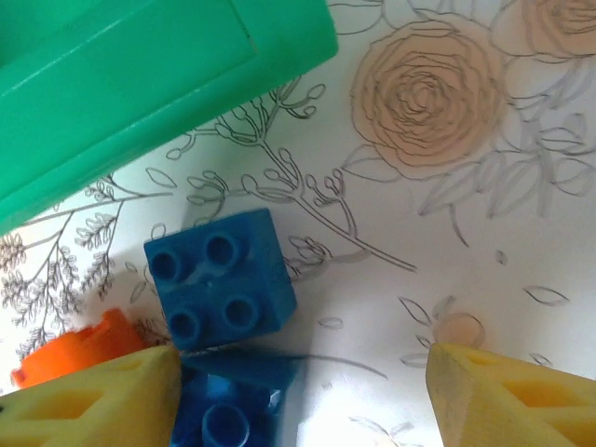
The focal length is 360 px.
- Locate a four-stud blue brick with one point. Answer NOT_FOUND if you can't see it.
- 221,280
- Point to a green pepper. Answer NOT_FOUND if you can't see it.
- NOT_FOUND
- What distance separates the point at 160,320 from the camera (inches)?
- 4.7 inches
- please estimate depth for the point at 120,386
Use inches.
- 2.7 inches
